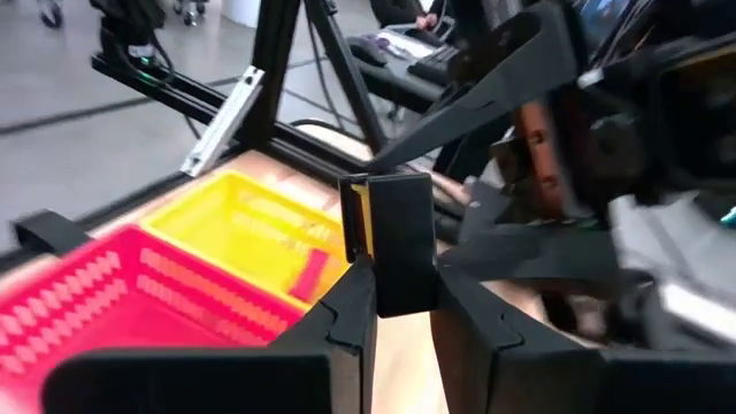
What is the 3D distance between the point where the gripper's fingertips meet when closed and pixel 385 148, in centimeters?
4.3

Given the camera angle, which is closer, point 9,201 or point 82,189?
point 9,201

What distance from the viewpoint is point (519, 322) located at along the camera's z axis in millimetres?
68

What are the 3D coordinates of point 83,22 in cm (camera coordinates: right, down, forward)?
(-218.2, -142.9, 282.2)

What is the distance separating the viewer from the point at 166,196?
1.261 ft

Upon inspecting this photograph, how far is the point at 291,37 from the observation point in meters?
0.435

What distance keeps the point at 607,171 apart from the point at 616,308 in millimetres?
62

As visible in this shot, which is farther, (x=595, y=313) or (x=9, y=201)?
(x=9, y=201)

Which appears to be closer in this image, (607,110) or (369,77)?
(607,110)

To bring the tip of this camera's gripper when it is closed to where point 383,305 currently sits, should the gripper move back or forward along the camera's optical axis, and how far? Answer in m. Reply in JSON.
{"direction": "back", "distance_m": 0.021}

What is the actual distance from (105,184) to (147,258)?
161.2 centimetres

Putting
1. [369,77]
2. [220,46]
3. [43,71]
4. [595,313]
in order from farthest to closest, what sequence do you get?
[220,46] → [43,71] → [369,77] → [595,313]

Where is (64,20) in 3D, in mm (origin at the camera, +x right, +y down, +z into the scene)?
(-2248, -1400, 2734)

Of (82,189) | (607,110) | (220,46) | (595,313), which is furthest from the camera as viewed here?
(220,46)

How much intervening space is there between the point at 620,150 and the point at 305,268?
0.791 feet

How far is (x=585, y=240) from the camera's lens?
0.142 metres

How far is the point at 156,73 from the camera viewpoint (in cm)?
56.1

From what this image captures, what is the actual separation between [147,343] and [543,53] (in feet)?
0.945

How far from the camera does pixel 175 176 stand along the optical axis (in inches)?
16.35

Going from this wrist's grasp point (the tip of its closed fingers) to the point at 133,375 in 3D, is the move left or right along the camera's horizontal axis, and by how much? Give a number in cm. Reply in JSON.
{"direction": "left", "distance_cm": 3.3}

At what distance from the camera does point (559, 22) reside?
123 millimetres

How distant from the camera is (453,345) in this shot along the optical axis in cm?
7.9

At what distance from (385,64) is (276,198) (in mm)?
657

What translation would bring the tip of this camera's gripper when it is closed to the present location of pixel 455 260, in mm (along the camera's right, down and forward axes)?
(21, 0, 27)

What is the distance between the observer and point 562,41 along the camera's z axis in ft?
0.407

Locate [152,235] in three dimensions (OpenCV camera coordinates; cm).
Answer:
(-15.2, 1.8, 26.0)

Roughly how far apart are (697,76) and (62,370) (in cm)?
17.8
